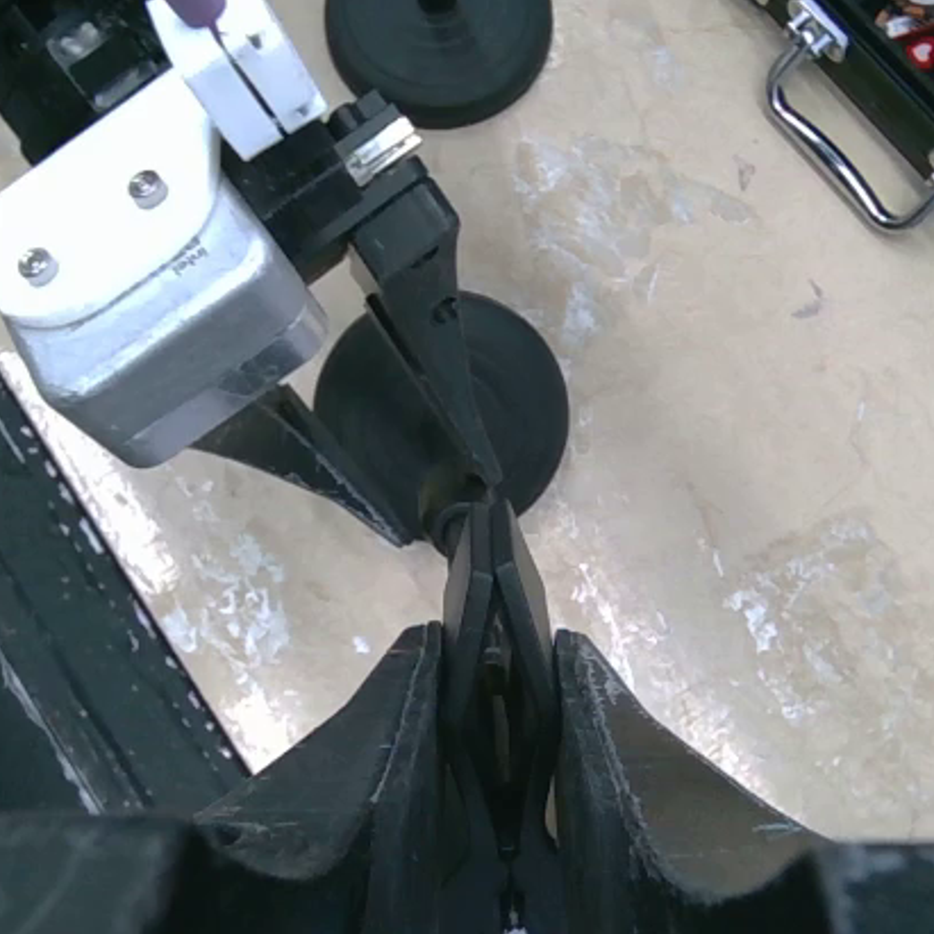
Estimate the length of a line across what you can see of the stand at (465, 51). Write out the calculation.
Actual size ≈ 10.3 cm
Endpoints: (330, 51), (548, 51)
Size in the image = 548 − 330 = 218 px
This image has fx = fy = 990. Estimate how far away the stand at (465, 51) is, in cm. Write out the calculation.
Depth = focal length × actual size ÷ size in the image = 990 × 10.3 ÷ 218 = 46.8 cm
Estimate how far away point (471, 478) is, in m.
0.302
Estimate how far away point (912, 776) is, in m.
0.444
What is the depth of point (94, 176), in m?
0.149
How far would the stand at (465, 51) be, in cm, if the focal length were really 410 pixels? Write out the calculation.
Depth = focal length × actual size ÷ size in the image = 410 × 10.3 ÷ 218 = 19.4 cm
